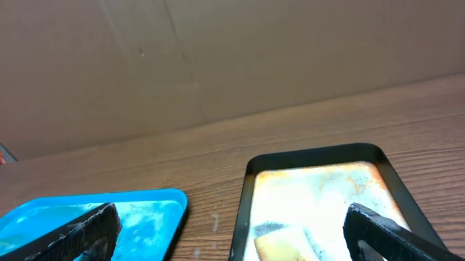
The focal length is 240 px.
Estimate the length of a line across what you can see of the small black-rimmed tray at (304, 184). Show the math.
Physical span: about 20.0 cm
Edge pixels: (238, 214), (410, 195)
Apparent span = sqrt((410 - 238)^2 + (214 - 195)^2) = 173 px
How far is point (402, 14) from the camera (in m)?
0.485
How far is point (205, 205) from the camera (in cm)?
37.2
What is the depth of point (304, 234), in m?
0.246
